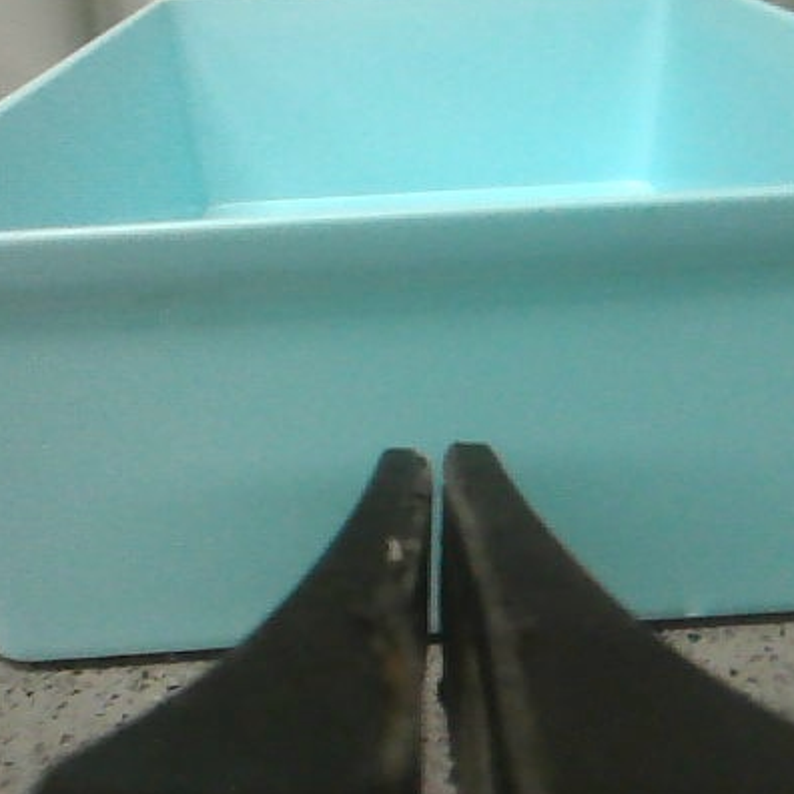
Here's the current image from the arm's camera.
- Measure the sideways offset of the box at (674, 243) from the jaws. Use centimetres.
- 4.5cm to the right
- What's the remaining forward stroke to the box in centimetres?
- 6.9cm
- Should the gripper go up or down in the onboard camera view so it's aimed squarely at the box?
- Up
